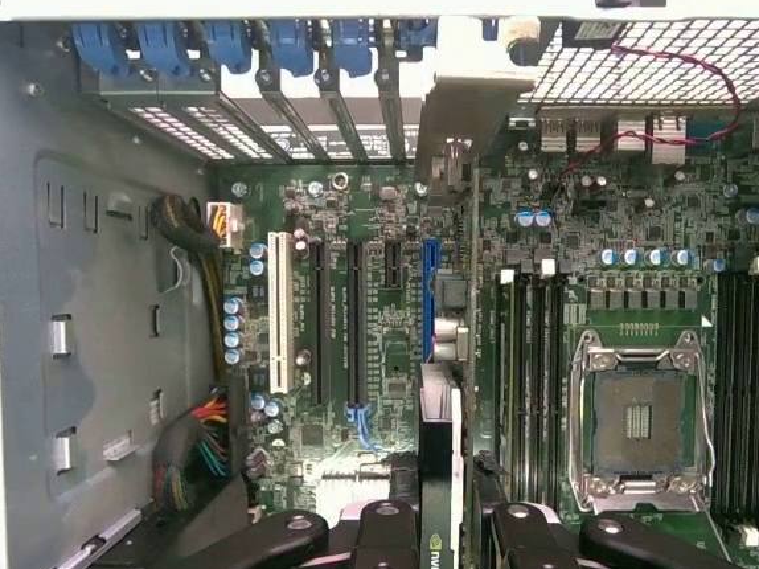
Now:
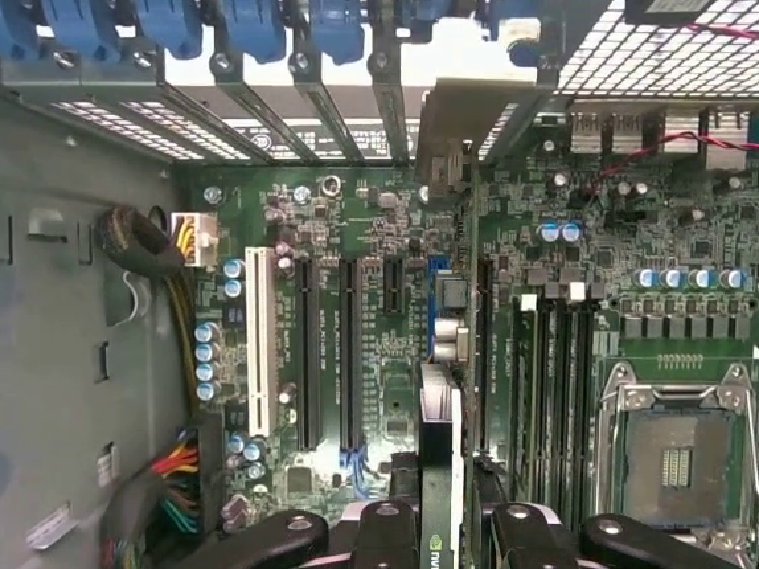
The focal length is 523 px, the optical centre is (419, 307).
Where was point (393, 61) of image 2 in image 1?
[393, 75]
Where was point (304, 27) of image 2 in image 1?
[326, 50]
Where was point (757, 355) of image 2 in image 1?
[704, 323]
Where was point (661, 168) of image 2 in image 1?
[619, 165]
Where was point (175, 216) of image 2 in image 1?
[210, 205]
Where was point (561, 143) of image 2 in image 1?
[534, 144]
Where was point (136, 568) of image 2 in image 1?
[182, 491]
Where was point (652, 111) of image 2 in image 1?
[607, 116]
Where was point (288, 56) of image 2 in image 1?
[315, 71]
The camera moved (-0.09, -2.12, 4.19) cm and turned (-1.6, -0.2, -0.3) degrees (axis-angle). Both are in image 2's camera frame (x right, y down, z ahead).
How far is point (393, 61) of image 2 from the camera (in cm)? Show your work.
Match in image 1: (393, 75)
Lens distortion: small
Without the rotation = (393, 75) rotated by (1.6, 0.2, 0.3) degrees = (396, 57)
Disparity in y = 57 - 61 = -4 px, too small to triangulate
Estimated depth ≈ 13.3 cm
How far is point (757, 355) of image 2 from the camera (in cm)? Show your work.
Match in image 1: (704, 323)
Lens distortion: small
Without the rotation = (704, 323) rotated by (1.6, 0.2, 0.3) degrees = (706, 310)
Disparity in x = 706 - 757 = -51 px
Pixels from centre = 706 - 419 = 287 px
Depth = (focal length · move right - pixels from centre · move ahead) / disparity = (523 · (-0.09) - 287 · 4.19) / (-51) = (-47.07 - 1202.53) / (-51) = -1249.6 / (-51) = 24.5 cm
